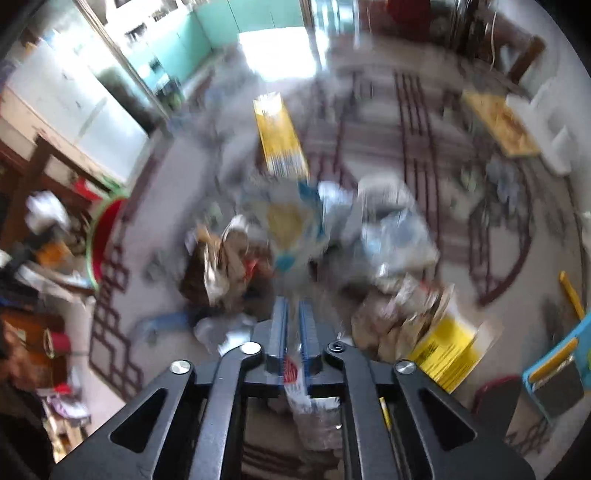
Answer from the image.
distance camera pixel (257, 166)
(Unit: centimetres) 27.0cm
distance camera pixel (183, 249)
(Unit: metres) 0.257m
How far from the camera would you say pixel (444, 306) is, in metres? 0.137m
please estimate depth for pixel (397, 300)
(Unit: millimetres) 150mm
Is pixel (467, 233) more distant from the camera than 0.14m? yes
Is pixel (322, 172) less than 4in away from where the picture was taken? no
